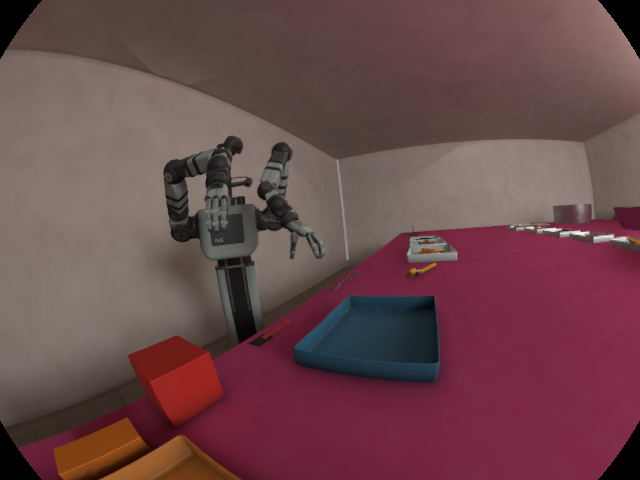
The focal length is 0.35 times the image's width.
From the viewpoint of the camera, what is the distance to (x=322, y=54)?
1.540 meters

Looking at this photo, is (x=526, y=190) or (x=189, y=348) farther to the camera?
(x=526, y=190)

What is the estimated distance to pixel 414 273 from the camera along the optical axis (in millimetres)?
892

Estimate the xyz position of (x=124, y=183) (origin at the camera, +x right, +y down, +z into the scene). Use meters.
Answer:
(-1.488, -0.430, 1.182)

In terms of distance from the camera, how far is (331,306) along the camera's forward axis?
0.689m

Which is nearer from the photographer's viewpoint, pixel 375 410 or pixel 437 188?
pixel 375 410

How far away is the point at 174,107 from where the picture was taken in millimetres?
1516

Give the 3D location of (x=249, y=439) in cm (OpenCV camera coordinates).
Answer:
(-9.1, 25.7, 19.2)

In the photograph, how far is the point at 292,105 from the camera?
2.471 meters

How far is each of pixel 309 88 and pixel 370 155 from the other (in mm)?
2992

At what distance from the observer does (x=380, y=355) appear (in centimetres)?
37.5

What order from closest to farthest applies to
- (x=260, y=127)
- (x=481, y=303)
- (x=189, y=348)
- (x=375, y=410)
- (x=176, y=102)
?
1. (x=375, y=410)
2. (x=189, y=348)
3. (x=481, y=303)
4. (x=176, y=102)
5. (x=260, y=127)

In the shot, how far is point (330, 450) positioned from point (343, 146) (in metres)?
4.646

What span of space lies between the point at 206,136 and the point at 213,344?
2.076 m

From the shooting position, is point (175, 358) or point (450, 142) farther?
point (450, 142)

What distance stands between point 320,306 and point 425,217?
4.426m

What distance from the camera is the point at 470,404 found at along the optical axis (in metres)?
0.194

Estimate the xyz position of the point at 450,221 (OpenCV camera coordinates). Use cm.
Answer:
(280.2, -39.7, 418.0)

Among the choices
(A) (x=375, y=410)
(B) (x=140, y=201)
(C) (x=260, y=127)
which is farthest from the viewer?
(C) (x=260, y=127)

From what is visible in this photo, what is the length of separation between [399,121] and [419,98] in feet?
2.526

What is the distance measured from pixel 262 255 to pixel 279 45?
2293 millimetres

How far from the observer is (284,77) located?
1.851 metres

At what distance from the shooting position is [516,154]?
3.260 meters
